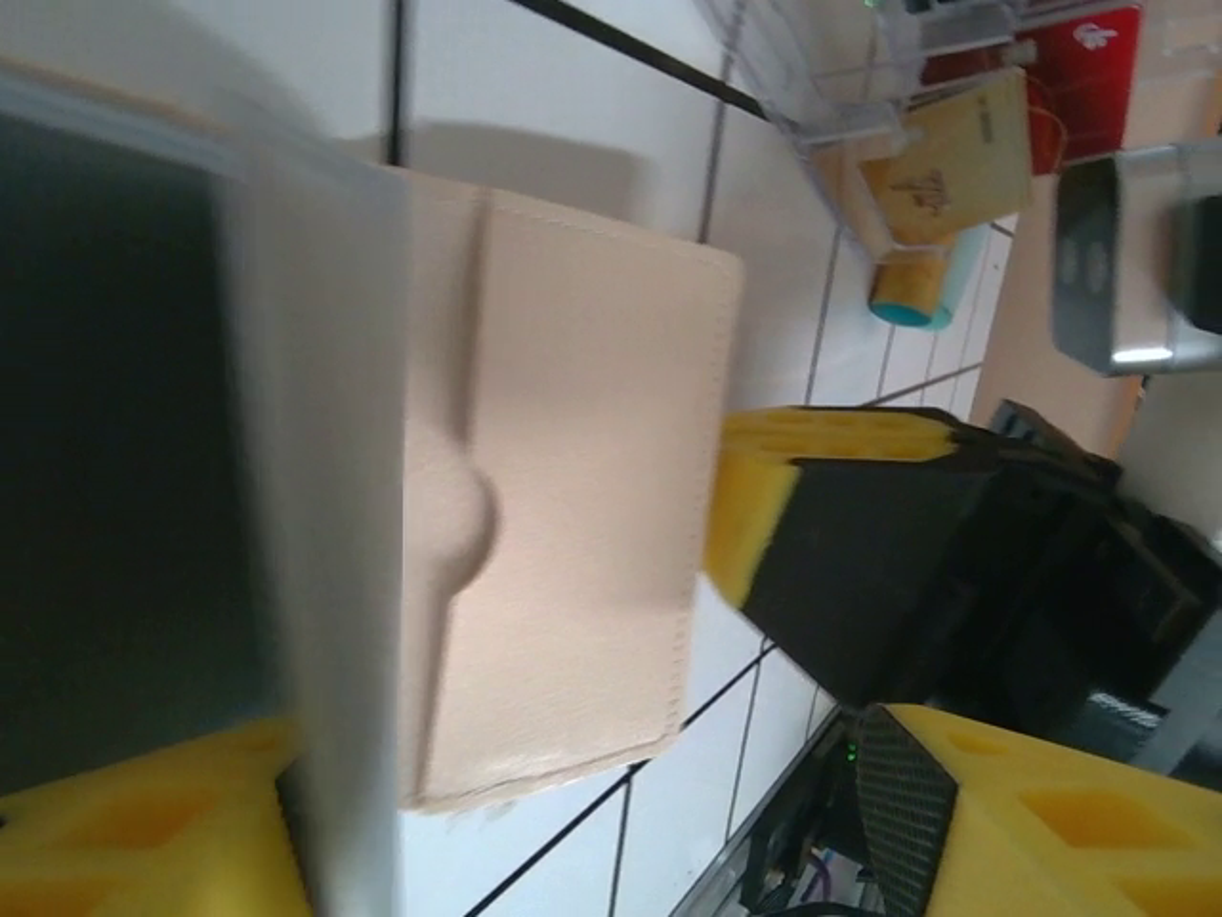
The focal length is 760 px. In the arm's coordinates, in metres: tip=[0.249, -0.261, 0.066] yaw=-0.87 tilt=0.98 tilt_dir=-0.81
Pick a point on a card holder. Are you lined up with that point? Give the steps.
Card holder: pixel (573, 497)
Spot straight below the gripper: (395, 627)
Offset right in the image ~ 0.034 m
Offset up in the image ~ 0.011 m
Image right, in the arm's axes = (cos(yaw), sin(yaw)) = (cos(-0.87), sin(-0.87)) = (0.645, -0.764)
Image up, in the arm's axes = (-sin(yaw), cos(yaw)) = (0.764, 0.645)
Move = offset right * image right + offset up * image up = 0.034 * (0.645, -0.764) + 0.011 * (0.764, 0.645) = (0.030, -0.019) m
Target = tip + move = (0.249, -0.261) + (0.030, -0.019) = (0.279, -0.280) m
Distance to move = sqrt(0.030**2 + (-0.019)**2) = 0.036 m
Lined up (within 0.02 m)? 0.036 >= 0.02, so no
